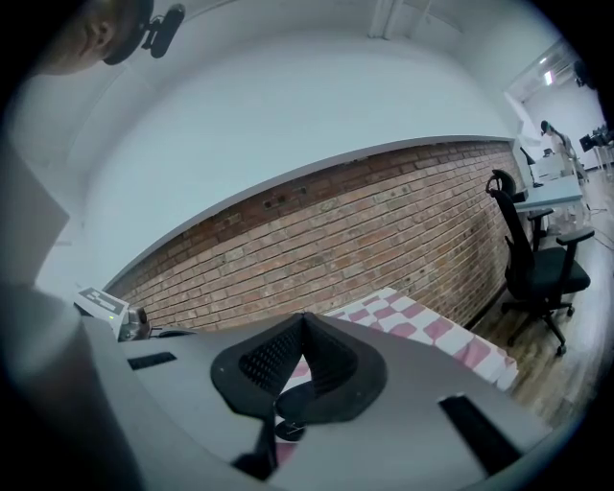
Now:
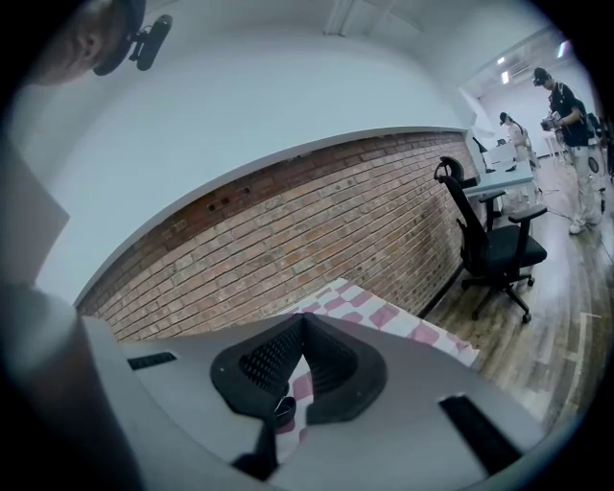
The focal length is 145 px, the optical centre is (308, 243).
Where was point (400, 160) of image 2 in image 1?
[452, 170]
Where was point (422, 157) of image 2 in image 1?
[473, 168]
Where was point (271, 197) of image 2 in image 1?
[326, 199]
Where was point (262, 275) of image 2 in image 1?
[311, 276]
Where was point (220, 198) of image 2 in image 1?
[277, 195]
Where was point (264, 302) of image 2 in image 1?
[309, 302]
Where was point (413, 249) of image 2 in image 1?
[461, 265]
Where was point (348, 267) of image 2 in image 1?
[397, 276]
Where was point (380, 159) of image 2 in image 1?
[433, 168]
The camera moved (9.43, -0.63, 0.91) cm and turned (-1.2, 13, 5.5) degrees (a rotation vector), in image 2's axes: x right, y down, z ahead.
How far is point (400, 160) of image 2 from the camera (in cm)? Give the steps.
Same point in image 1: (452, 170)
Lens distortion: too large to triangulate
Depth by eye ≈ 85.5 cm
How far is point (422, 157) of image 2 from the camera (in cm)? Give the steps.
Same point in image 1: (473, 168)
Lens distortion: too large to triangulate
Depth by eye ≈ 91.4 cm
